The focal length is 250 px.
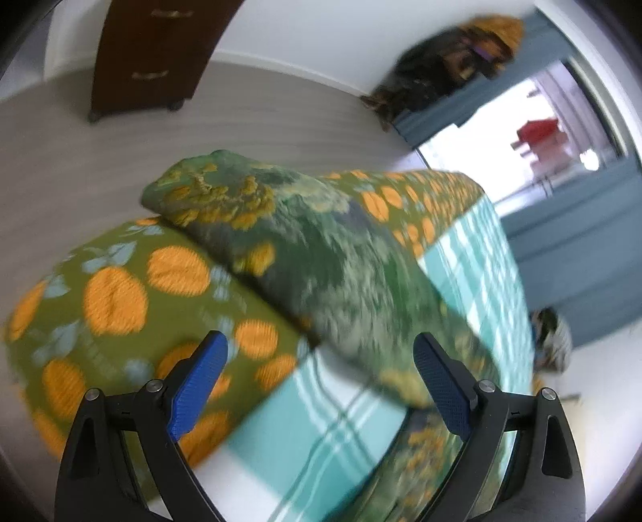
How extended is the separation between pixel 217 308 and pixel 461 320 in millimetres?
347

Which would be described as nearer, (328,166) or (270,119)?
(270,119)

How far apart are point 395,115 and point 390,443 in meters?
2.492

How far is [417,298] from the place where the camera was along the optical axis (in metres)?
0.259

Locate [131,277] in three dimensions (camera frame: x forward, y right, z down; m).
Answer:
(0.113, -0.107, 0.006)

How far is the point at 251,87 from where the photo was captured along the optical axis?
3.353 feet

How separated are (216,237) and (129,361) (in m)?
0.095

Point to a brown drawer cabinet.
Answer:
(153, 52)

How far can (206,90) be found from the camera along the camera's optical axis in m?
0.828

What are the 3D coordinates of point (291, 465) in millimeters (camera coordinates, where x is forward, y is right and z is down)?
(127, -18, 133)

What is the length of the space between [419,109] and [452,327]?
7.239 feet

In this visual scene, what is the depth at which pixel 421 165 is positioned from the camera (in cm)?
223.5

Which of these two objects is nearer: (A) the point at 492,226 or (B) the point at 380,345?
(B) the point at 380,345

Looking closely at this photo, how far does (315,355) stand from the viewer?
18.4 cm

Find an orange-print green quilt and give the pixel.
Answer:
[112,289]

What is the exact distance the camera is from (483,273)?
0.599 m

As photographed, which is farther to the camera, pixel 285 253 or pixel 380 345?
pixel 380 345

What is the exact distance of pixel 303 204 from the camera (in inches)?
8.08

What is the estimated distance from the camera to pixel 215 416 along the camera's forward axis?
0.359ft
